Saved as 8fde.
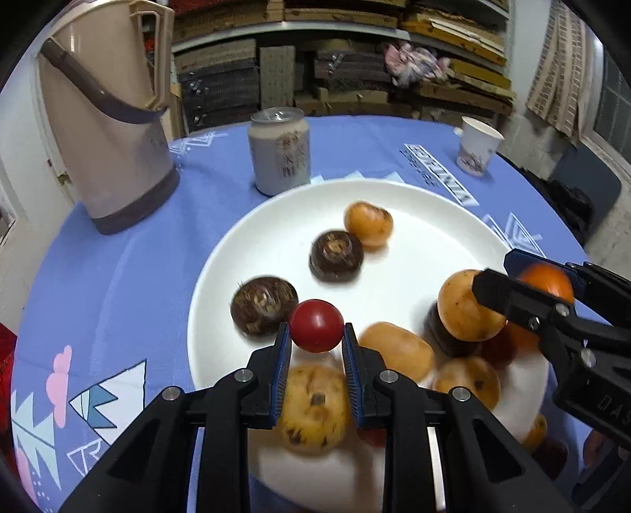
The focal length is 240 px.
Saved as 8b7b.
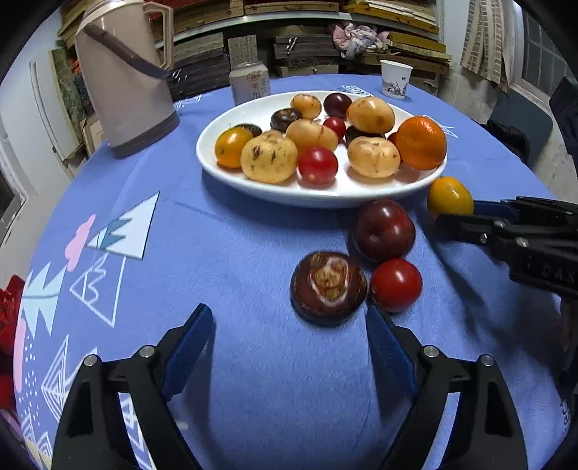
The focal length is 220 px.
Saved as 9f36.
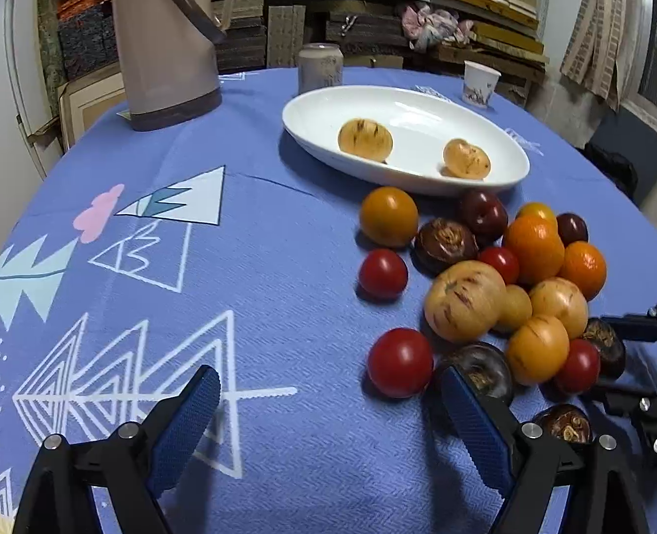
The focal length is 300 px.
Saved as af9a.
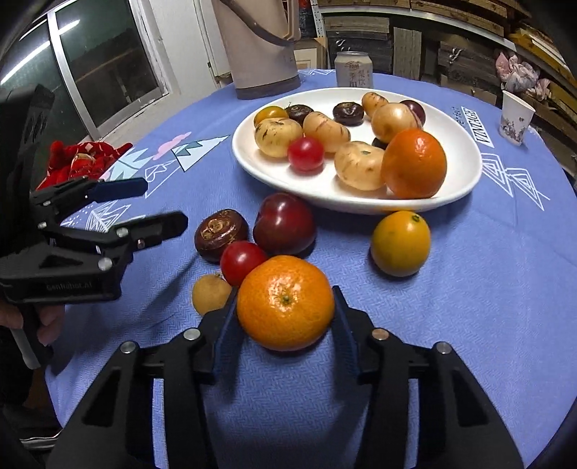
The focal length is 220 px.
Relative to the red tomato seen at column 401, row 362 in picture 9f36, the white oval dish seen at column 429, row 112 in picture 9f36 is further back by 0.238 m.
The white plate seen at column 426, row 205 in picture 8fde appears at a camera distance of 0.212 m.
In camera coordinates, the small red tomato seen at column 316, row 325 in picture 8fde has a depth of 0.109 m.
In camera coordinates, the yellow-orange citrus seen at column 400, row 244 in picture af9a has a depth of 0.108 m.
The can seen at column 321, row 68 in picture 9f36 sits 0.357 m from the camera.
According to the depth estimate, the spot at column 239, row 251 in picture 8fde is 0.173 m from the camera.
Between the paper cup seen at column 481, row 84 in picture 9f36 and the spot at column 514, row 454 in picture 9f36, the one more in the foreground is the spot at column 514, row 454 in picture 9f36.
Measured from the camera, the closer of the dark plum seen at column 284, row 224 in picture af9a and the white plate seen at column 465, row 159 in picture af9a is the dark plum.
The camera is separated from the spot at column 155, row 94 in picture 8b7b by 0.268 m.
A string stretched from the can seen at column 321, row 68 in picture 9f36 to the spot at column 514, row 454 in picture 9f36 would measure 0.447 m.
